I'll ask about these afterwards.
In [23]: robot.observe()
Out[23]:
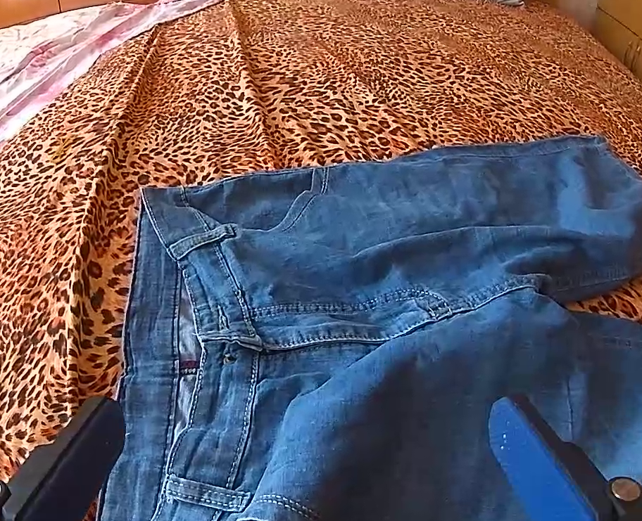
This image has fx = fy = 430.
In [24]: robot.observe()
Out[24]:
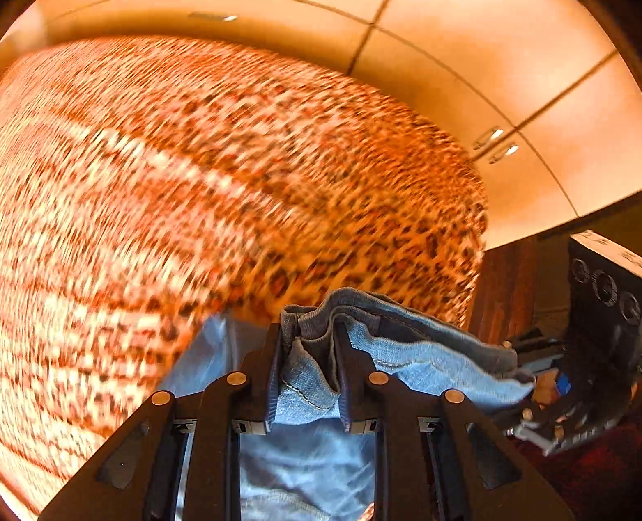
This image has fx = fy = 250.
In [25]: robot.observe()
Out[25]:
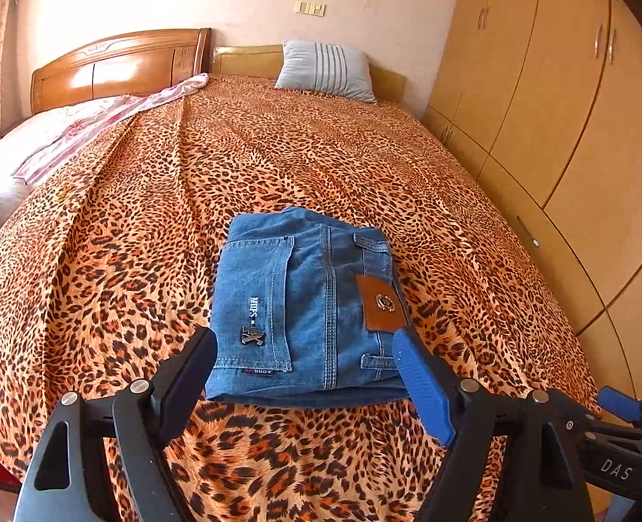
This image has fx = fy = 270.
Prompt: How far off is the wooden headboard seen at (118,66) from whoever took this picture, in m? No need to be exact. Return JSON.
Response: {"value_m": 1.07}

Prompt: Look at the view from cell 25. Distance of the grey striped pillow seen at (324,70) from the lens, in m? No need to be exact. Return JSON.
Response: {"value_m": 1.13}

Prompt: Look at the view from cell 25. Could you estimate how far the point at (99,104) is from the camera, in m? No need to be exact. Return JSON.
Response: {"value_m": 1.03}

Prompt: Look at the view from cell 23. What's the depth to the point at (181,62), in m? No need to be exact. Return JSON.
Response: {"value_m": 0.58}

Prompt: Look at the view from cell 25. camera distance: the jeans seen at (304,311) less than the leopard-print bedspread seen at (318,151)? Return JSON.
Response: {"value": true}

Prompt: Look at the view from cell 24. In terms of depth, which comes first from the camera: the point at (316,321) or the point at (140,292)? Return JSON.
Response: {"value": "point at (316,321)"}

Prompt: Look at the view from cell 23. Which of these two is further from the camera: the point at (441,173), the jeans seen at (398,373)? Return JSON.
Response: {"value": "point at (441,173)"}

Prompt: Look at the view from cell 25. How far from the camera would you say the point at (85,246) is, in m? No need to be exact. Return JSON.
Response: {"value_m": 0.27}

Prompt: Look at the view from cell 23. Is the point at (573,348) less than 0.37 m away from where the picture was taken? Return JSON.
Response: {"value": true}

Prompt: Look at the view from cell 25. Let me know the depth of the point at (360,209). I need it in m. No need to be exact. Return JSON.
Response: {"value_m": 0.46}

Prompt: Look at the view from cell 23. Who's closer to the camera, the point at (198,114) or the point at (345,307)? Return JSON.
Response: {"value": "point at (345,307)"}

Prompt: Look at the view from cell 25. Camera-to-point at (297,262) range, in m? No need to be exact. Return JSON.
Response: {"value_m": 0.26}

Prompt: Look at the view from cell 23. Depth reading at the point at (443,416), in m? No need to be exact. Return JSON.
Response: {"value_m": 0.22}

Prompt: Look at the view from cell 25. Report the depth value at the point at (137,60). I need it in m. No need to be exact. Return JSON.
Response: {"value_m": 1.09}

